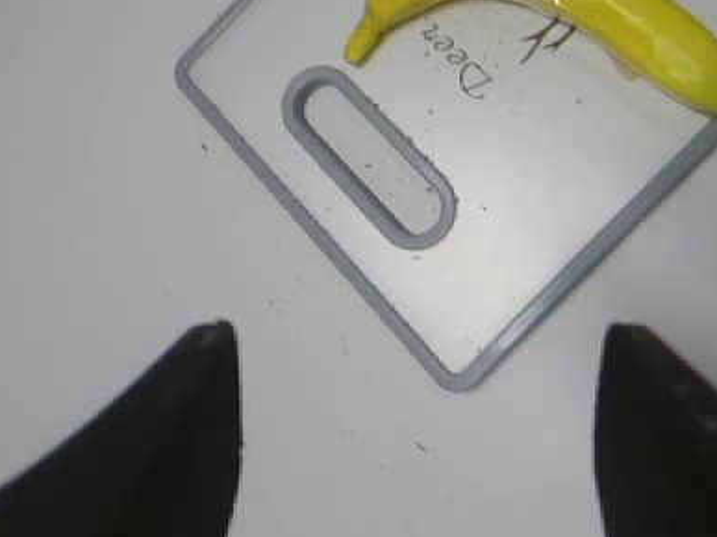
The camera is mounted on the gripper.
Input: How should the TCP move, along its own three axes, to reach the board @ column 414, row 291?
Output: right by 0.5 centimetres, down by 13.9 centimetres, forward by 26.2 centimetres
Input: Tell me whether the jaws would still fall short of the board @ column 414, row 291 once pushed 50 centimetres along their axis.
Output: no
